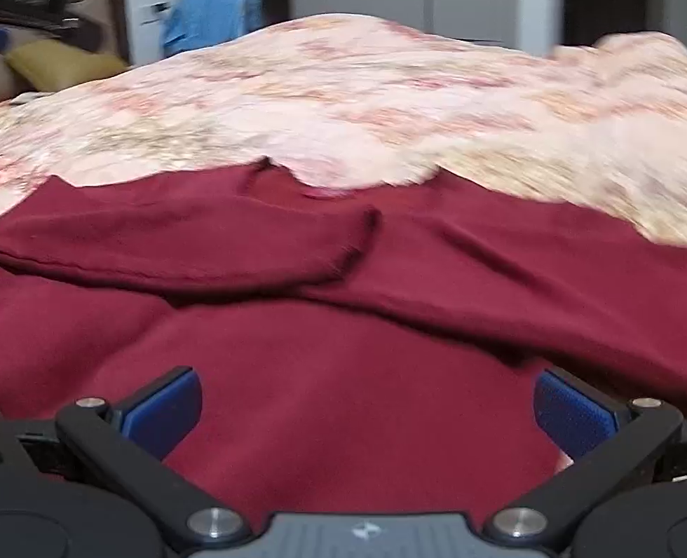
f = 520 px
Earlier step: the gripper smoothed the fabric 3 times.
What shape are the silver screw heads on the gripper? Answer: Round
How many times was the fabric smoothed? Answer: The fabric was smoothed 3 times.
Looking at this photo, is the spot at 550,43 or the spot at 142,293 farther from where the picture was taken? Answer: spot at 550,43
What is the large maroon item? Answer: A long-sleeved top
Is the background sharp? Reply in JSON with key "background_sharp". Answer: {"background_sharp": false}
Quick check: how far is the spot at 142,293 from the shirt @ 335,391 (cm)? Just the number. Answer: 16.2
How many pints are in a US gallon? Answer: 8 pints
Can you see whether the shirt @ 335,391 or the spot at 510,256 is farther from the camera? Answer: spot at 510,256
